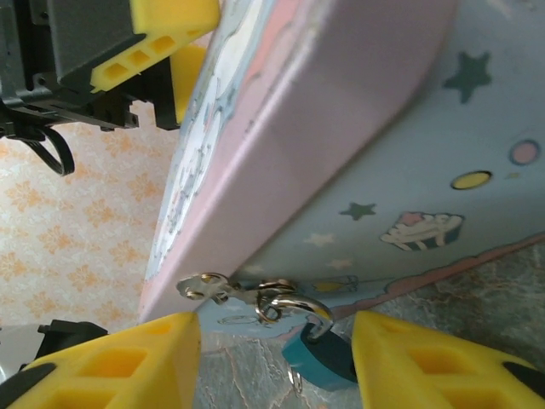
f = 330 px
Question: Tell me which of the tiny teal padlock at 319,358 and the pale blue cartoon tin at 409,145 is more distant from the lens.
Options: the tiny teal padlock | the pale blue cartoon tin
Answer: the tiny teal padlock

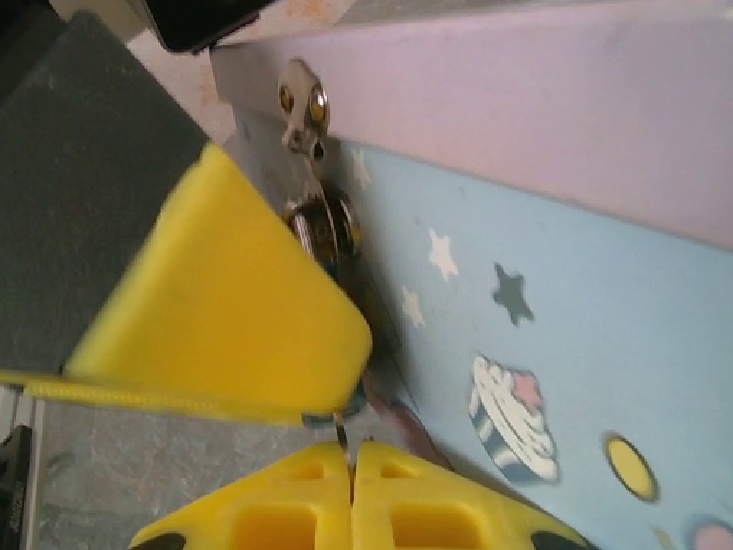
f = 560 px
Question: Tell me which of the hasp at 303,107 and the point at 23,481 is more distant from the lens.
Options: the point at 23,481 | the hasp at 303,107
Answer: the point at 23,481

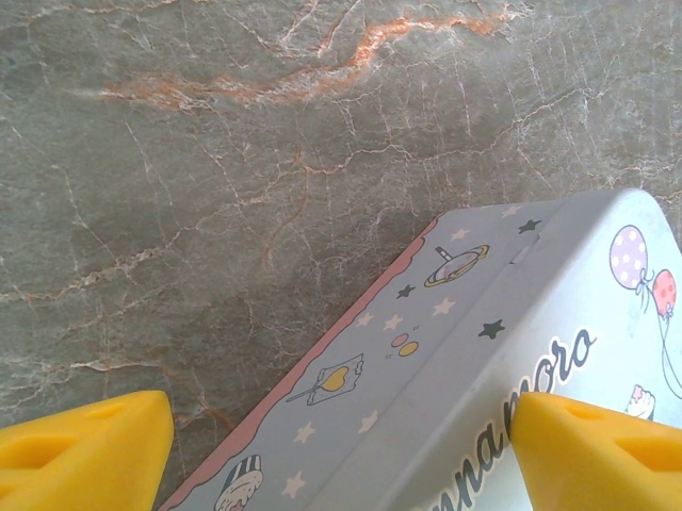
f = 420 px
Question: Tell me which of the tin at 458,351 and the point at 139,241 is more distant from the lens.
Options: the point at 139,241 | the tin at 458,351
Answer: the point at 139,241

